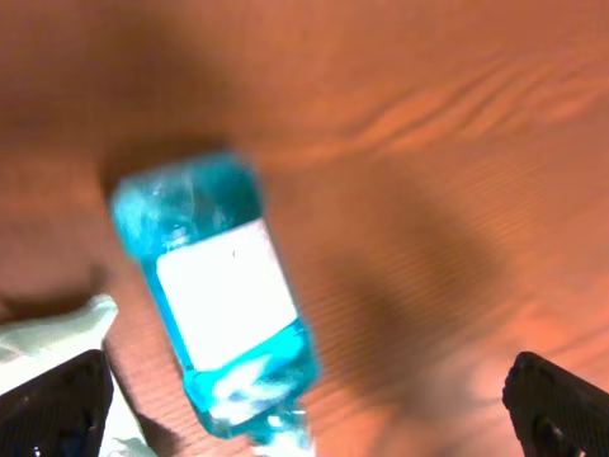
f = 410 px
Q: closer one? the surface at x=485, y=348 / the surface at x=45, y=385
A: The surface at x=45, y=385.
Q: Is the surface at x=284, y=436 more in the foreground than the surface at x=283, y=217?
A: Yes.
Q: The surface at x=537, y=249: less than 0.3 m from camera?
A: No.
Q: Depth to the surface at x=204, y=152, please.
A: 0.248 m.
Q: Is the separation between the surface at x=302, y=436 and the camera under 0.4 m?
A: Yes.
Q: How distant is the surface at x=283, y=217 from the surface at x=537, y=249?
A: 0.272 m.
